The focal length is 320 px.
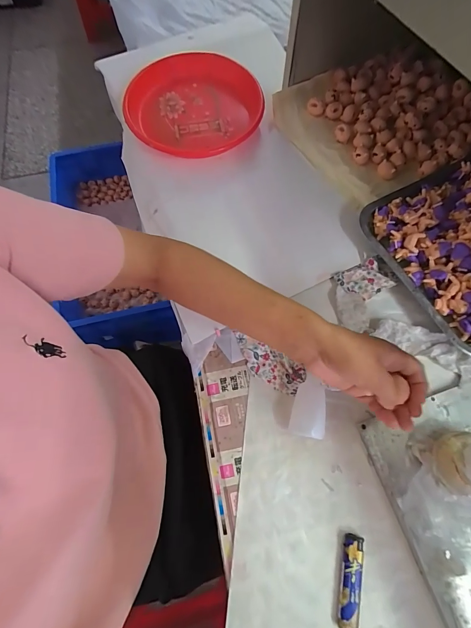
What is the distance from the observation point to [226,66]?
59.3 centimetres

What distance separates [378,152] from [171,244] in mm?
375

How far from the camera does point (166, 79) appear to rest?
0.588m

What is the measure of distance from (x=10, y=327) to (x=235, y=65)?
627 millimetres

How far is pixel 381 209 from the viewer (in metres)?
0.459

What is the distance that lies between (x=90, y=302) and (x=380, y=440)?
91.0 cm

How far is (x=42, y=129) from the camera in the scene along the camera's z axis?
62.45 inches

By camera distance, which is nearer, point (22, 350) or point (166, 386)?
point (22, 350)

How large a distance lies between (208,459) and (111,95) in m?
0.644

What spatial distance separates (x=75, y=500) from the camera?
0.844ft

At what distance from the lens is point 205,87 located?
60.2cm

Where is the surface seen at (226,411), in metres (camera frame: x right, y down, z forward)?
(-0.011, 0.122, 0.405)

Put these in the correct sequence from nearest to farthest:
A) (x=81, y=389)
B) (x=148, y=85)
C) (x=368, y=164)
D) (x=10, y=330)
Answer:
(x=10, y=330) < (x=81, y=389) < (x=368, y=164) < (x=148, y=85)

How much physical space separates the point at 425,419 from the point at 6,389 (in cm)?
42.8

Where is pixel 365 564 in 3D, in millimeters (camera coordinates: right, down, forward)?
(139, 267, 347)

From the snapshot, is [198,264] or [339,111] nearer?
[198,264]

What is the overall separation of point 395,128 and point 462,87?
116mm

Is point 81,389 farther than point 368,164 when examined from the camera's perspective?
No

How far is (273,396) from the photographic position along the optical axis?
0.408 meters

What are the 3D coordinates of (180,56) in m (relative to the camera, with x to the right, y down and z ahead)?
(-0.106, -0.500, 0.601)

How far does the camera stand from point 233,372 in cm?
42.1

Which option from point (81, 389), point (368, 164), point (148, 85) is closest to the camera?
point (81, 389)

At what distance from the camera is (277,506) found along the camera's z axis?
1.205ft
